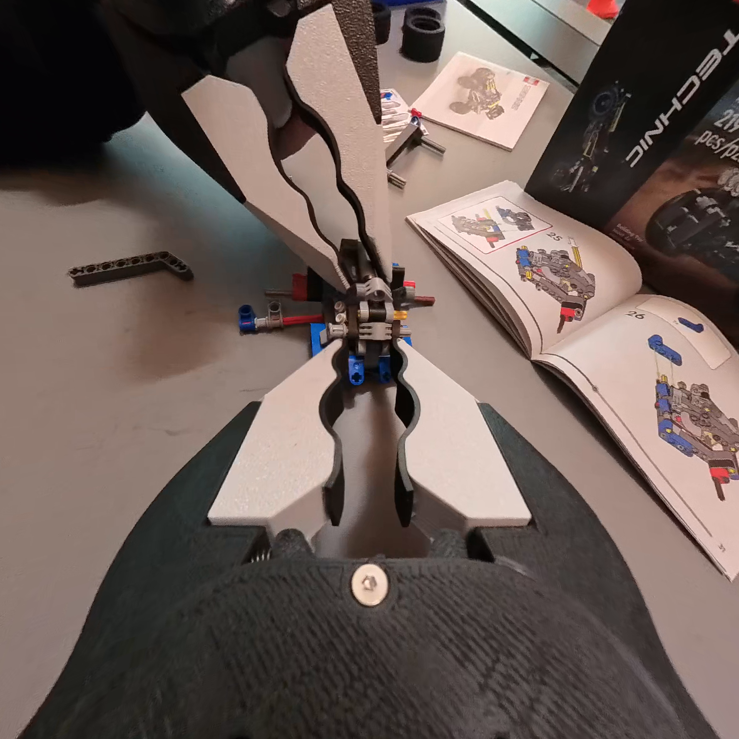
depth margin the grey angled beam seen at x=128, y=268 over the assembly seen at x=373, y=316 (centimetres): 4.3
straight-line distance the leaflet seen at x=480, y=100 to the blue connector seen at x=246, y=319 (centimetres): 32.4
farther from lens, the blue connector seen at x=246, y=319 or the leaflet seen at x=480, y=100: leaflet
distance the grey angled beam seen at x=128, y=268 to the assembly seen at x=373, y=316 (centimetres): 15.7
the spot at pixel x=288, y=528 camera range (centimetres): 6.5
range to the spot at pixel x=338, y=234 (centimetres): 22.1
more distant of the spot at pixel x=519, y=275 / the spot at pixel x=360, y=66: spot at pixel x=519, y=275
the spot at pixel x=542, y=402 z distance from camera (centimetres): 17.7
